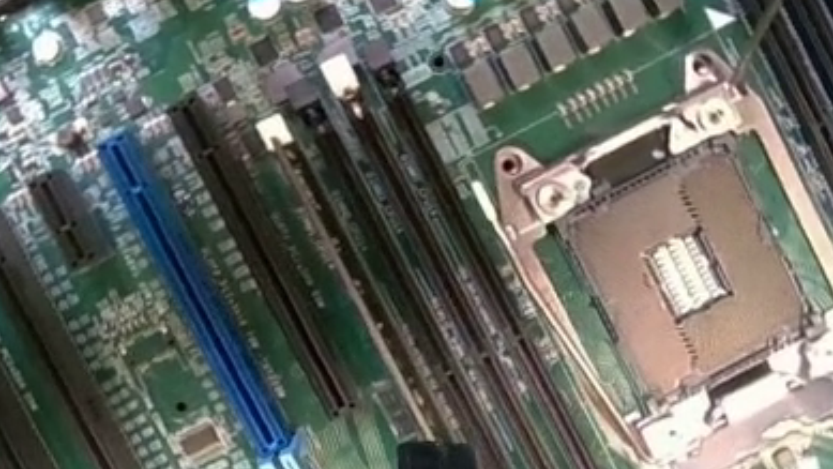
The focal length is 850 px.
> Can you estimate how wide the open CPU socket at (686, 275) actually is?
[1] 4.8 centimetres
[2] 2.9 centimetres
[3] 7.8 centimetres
[3] 7.8 centimetres
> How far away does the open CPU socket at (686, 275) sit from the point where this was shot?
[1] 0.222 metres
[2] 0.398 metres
[1] 0.222 metres
